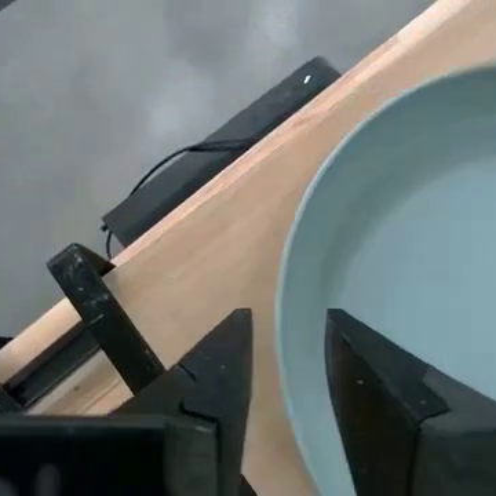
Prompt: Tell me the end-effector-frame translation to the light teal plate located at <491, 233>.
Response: right by 70 millimetres / up by 10 millimetres / forward by 46 millimetres

